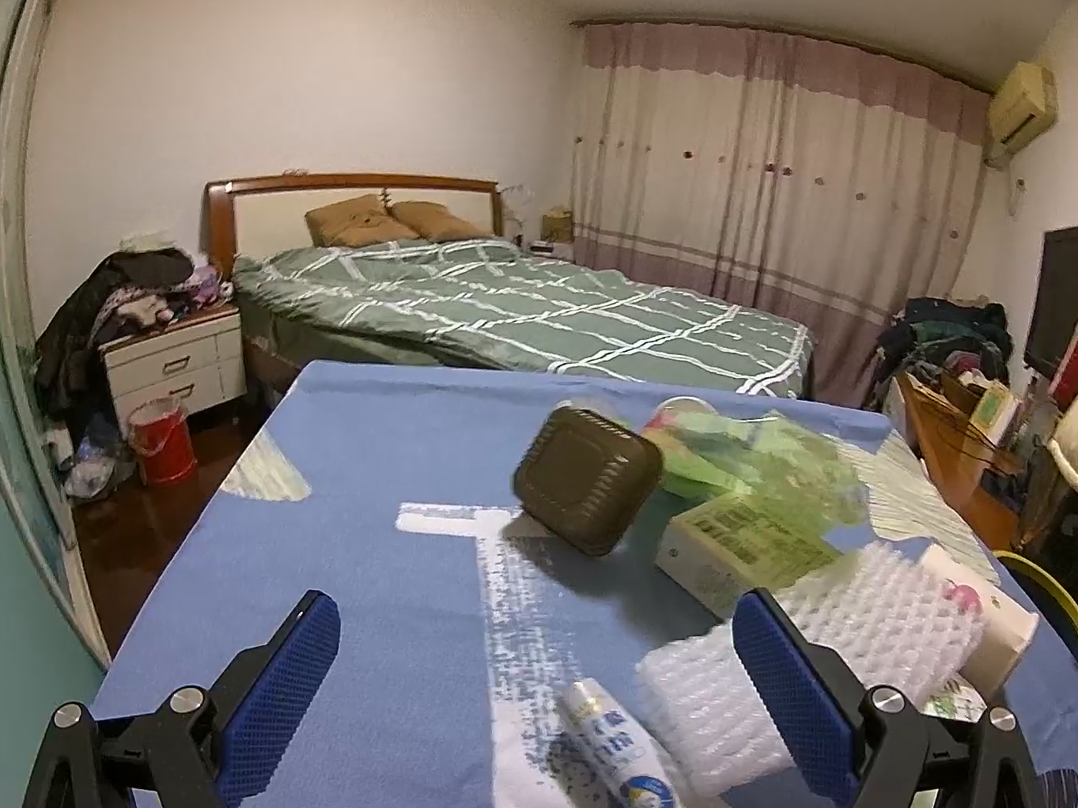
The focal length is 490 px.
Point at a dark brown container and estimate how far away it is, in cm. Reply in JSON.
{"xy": [584, 476], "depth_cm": 24.6}
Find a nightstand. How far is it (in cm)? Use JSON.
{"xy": [194, 362], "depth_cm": 148.7}
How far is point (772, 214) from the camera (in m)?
2.469
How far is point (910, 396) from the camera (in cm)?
140.6
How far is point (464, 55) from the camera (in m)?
2.153
